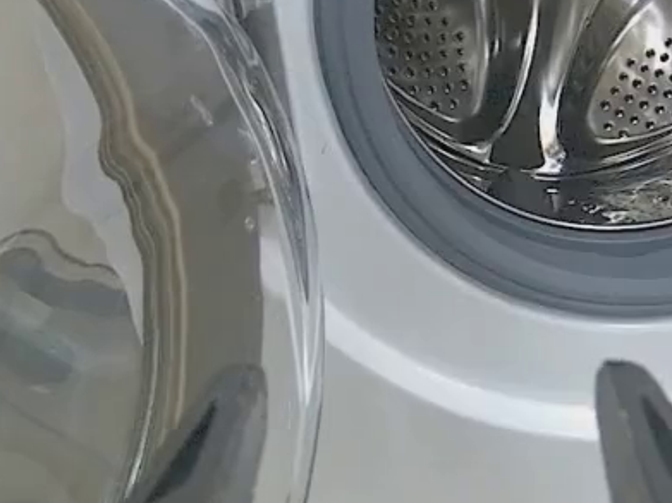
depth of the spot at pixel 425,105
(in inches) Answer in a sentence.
From where the picture was taken, the spot at pixel 425,105 is about 32.3 inches away.
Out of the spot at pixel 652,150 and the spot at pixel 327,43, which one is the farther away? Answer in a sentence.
Out of the spot at pixel 652,150 and the spot at pixel 327,43, the one further from the camera is the spot at pixel 652,150.
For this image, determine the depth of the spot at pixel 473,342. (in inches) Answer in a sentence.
The z-distance from the camera to the spot at pixel 473,342 is 19.9 inches.
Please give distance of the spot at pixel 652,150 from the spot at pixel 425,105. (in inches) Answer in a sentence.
The segment joining the spot at pixel 652,150 and the spot at pixel 425,105 has a length of 8.6 inches.
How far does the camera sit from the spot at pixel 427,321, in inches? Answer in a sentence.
Along the camera's viewing axis, the spot at pixel 427,321 is 19.8 inches out.
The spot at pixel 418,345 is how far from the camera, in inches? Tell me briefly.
The depth of the spot at pixel 418,345 is 20.1 inches.
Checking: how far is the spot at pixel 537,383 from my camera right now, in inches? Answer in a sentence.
From the look of it, the spot at pixel 537,383 is 20.1 inches from the camera.
